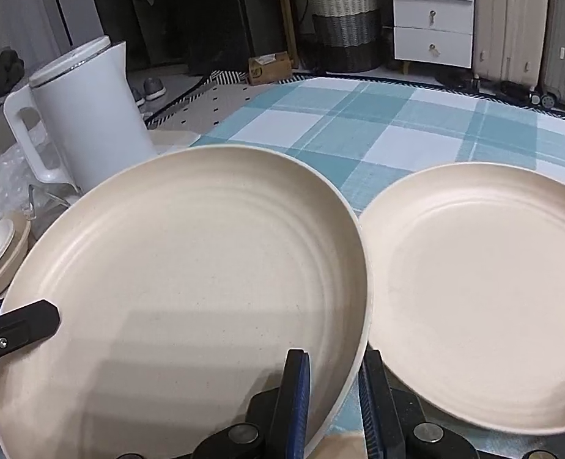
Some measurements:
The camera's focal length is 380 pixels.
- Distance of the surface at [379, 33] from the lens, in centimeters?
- 180.9 cm
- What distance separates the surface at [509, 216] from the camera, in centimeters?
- 25.2 cm
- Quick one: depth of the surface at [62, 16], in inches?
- 107.3 in
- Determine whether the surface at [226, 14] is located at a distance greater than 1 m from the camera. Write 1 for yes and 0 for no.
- 1
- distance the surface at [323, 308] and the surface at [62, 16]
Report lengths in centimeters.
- 399.8 cm
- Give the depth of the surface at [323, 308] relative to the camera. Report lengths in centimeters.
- 16.3 cm
